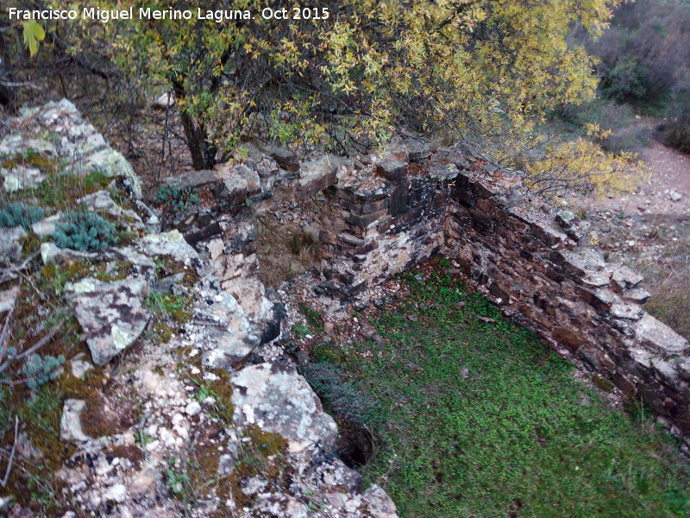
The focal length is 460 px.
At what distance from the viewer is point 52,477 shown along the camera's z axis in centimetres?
177

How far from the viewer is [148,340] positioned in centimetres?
232

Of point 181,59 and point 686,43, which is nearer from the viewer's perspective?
point 181,59

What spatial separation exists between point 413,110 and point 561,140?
654 centimetres

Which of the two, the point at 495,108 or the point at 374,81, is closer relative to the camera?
the point at 374,81

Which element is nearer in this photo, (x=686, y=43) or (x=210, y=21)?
(x=210, y=21)

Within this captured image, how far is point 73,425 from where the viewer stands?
192 centimetres

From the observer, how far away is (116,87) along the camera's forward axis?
584 cm

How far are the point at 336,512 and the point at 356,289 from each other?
439 cm

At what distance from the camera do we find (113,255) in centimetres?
267

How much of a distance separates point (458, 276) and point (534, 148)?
2.82 metres

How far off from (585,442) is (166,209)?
181 inches

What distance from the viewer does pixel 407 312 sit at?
245 inches

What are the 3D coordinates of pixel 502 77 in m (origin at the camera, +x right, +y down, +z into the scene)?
(2.17, -2.51, 6.39)

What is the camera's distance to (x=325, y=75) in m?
5.49

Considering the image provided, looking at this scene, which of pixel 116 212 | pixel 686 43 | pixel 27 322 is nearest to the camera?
pixel 27 322

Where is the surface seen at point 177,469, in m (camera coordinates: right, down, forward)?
(-0.70, 0.88, 1.94)

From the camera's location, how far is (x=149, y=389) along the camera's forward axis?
7.03 ft

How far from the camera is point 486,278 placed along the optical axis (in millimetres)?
6574

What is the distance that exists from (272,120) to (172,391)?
4.32 metres

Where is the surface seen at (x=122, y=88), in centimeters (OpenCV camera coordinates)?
(-277, -212, 577)

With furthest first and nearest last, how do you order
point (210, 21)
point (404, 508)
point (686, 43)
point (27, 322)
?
point (686, 43)
point (210, 21)
point (404, 508)
point (27, 322)

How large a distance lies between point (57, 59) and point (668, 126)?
50.6 ft
